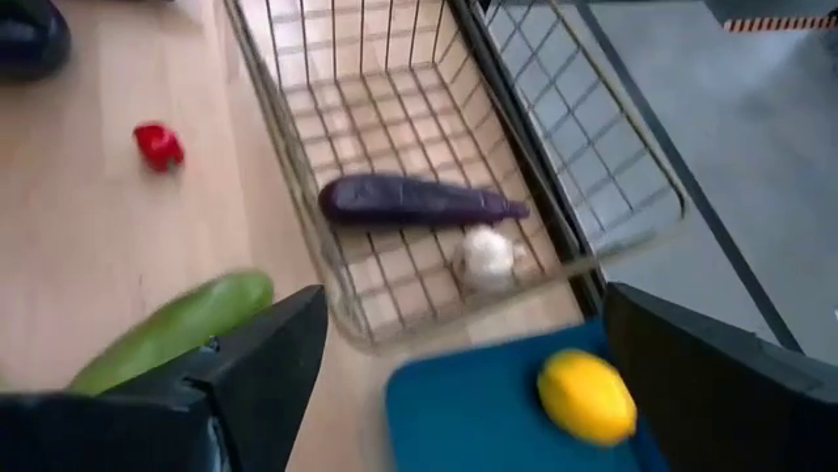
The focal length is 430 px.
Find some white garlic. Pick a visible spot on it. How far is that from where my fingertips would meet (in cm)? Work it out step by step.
Where the fingertips would meet: pixel (461, 310), depth ≈ 10.9 cm
White garlic: pixel (490, 253), depth ≈ 30.6 cm
Ahead = object depth − fingertip depth = 30.6 − 10.9 = 19.7 cm
Right of the fingertips ≈ 4.0 cm
Down from the fingertips ≈ -0.7 cm
Distance = √(ahead² + right² + down²) = √(19.7² + 4.0² + (-0.7)²) = 20.1 cm
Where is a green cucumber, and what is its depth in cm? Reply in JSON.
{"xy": [214, 307], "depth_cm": 25.9}
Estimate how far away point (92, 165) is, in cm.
31.6
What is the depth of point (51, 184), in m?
0.305
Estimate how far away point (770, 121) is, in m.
1.872
